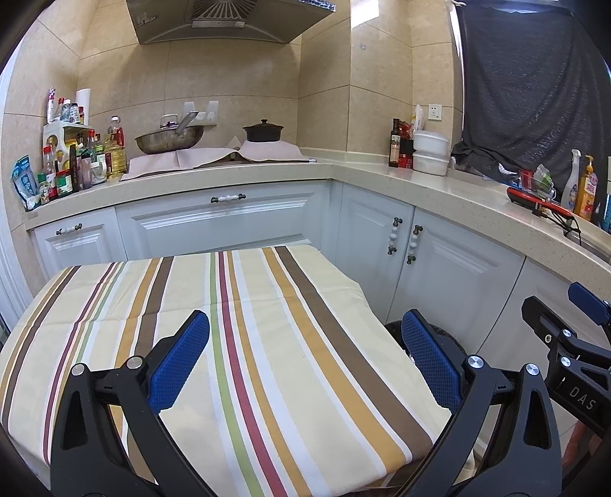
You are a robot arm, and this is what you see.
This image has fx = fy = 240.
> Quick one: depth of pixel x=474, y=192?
Estimated at 57.1 cm.
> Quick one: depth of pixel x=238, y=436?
Estimated at 17.5 cm.
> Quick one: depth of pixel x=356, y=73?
Estimated at 82.5 cm.
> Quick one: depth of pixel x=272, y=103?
Estimated at 117.3 cm.
